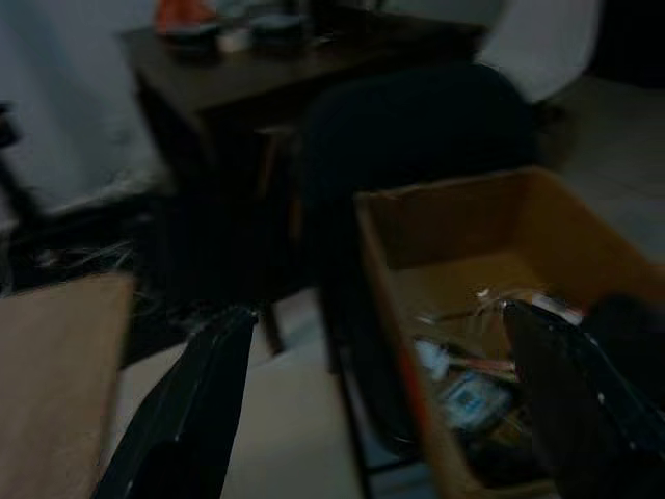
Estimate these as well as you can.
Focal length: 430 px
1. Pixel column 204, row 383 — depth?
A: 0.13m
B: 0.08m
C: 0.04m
B
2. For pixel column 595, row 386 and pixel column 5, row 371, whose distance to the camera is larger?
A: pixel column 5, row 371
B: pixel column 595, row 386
A
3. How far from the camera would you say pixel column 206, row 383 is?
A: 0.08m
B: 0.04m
A
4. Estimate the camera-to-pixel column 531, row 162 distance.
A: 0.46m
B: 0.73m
B
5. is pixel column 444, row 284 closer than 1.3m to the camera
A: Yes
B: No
A
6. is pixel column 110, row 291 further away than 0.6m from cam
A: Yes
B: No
B
